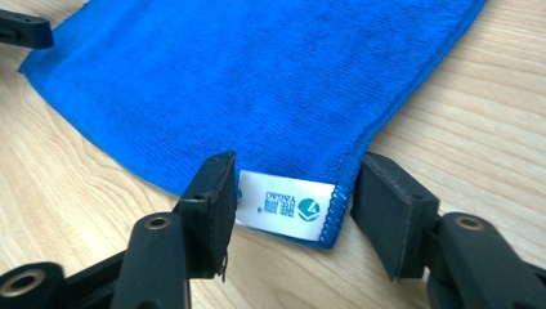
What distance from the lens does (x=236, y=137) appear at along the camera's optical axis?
0.464ft

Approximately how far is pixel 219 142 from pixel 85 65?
5.88 inches

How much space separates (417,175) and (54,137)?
8.65 inches

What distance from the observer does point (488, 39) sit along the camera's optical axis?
0.124 m

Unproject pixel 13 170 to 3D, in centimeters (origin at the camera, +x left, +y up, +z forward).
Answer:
(17.3, -1.1, 18.6)

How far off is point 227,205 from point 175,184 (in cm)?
6.6

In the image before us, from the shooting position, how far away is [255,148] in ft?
0.443

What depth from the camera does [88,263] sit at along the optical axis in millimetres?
136

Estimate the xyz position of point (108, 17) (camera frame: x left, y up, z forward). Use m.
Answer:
(0.138, 0.115, 0.234)

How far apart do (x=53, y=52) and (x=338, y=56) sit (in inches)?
9.56

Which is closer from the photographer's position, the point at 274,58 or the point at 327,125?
the point at 327,125

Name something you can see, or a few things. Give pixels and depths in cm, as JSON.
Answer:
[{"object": "small white tag", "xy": [287, 205], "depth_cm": 10.1}]

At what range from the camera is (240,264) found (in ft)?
0.375

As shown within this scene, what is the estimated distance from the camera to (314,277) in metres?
0.104

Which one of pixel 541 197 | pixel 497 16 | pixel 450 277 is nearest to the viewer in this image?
pixel 450 277

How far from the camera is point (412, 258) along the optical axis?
0.071m

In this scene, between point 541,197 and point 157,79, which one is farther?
point 157,79

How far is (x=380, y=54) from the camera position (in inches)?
5.35
